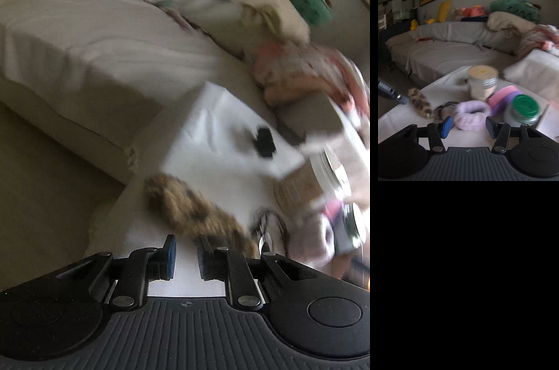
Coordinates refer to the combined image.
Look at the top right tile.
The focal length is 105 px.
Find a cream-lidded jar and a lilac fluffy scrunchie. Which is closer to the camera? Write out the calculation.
Cream-lidded jar: pixel (483, 81), depth ≈ 23.0 cm
Lilac fluffy scrunchie: pixel (471, 115), depth ≈ 20.9 cm
Comparison: 20.9 < 23.0
Closer: lilac fluffy scrunchie
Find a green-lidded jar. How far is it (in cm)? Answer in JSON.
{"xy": [525, 108], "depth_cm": 18.4}
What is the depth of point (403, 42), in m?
1.59
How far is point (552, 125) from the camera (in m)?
0.23
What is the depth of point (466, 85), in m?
0.38
